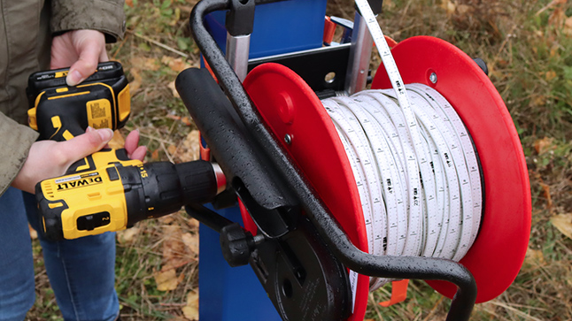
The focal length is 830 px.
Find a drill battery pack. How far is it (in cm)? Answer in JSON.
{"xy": [78, 102], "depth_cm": 83.5}
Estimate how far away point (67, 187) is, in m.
0.691
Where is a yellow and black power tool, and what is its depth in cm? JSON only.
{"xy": [106, 170], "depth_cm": 71.7}
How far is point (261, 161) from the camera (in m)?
0.632
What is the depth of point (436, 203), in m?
0.635
